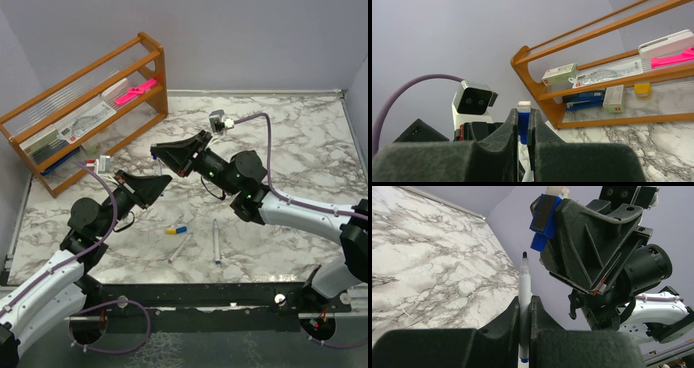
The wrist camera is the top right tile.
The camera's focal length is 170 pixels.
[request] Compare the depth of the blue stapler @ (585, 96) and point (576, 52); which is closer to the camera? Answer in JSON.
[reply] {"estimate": "blue stapler @ (585, 96)"}
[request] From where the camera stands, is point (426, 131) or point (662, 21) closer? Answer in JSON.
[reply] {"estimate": "point (426, 131)"}
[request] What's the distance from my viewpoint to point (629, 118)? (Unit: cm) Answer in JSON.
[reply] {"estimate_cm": 45.6}
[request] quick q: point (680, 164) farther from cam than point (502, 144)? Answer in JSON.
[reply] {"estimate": true}
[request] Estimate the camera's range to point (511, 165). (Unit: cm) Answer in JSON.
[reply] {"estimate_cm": 6.3}
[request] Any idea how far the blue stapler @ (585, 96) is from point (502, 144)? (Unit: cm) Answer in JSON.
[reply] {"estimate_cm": 54.4}
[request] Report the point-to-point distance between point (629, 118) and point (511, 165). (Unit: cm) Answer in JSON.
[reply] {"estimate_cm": 48.2}
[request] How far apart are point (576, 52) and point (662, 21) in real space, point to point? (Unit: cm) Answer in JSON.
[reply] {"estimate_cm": 29.2}
